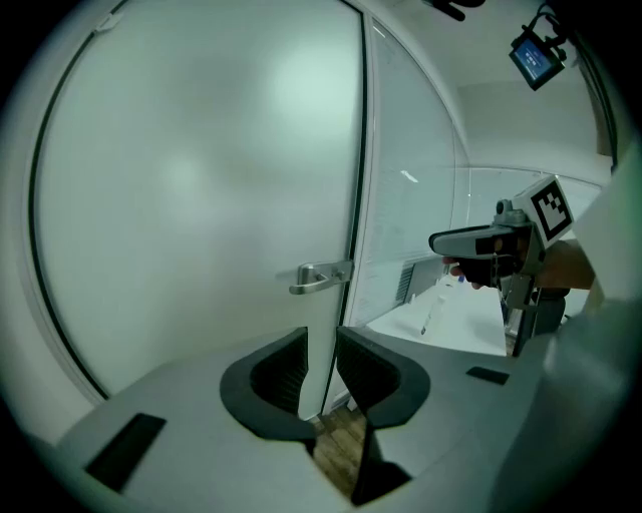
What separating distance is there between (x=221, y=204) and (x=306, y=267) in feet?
0.812

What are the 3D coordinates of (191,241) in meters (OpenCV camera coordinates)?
(-0.257, -0.027, 0.246)

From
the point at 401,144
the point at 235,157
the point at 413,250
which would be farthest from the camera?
the point at 413,250

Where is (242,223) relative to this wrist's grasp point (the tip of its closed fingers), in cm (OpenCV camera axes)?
(-17.4, -12.1, 18.8)

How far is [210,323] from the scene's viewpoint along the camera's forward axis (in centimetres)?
29.9

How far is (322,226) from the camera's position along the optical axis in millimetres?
410

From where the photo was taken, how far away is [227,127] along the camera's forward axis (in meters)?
0.221

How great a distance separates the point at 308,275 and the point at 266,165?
284 millimetres

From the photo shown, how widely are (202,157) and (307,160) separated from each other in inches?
9.22

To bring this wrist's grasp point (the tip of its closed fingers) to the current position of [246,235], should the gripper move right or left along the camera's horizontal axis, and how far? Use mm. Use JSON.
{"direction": "left", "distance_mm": 170}

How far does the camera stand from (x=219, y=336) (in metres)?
0.316

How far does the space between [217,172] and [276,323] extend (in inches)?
15.67

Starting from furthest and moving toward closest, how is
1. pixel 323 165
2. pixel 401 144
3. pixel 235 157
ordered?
pixel 401 144 → pixel 323 165 → pixel 235 157

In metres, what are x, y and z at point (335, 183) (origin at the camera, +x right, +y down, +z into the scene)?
(0.042, -0.200, 0.397)

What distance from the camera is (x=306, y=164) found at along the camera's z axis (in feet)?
1.114

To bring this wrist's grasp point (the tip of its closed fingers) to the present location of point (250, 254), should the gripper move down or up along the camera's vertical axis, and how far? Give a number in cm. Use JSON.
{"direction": "up", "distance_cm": 5.4}

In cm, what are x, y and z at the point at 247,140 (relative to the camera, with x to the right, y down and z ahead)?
(-15.3, -24.0, 25.3)

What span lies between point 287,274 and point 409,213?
24.66 inches

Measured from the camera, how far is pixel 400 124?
0.482 m

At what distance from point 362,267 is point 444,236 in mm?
360

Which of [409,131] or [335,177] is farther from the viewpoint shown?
[409,131]

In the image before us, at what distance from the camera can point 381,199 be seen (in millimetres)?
509

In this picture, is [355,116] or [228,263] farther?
[355,116]

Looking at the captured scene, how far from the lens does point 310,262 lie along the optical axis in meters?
0.415

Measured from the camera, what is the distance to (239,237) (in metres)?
0.301

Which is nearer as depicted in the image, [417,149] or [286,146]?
[286,146]

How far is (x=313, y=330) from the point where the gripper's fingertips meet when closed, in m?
0.432
